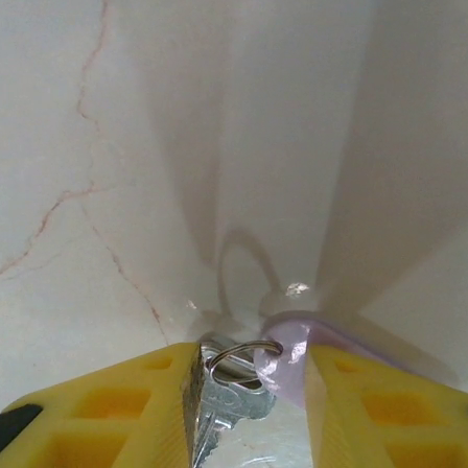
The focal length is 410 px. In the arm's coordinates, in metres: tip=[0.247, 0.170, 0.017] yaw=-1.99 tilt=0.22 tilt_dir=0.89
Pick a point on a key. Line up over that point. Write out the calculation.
Key: pixel (231, 402)
Spot straight below the gripper: (258, 350)
Error right in the picture: about -0.008 m
Error up in the picture: about -0.020 m
Picture right, in the arm's axes = (cos(yaw), sin(yaw)) = (cos(-1.99), sin(-1.99)) = (-0.407, -0.913)
Picture up, in the arm's axes = (-sin(yaw), cos(yaw)) = (0.913, -0.407)
Move = error right * picture right + error up * picture up = -0.008 * (-0.407, -0.913) + (-0.020) * (0.913, -0.407) = (-0.015, 0.015) m
Target = tip + move = (0.247, 0.170) + (-0.015, 0.015) = (0.232, 0.185) m
Distance to move = sqrt((-0.015)^2 + 0.015^2) = 0.021 m
Lined up before the move (within 0.02 m)? 0.021 >= 0.02, so no
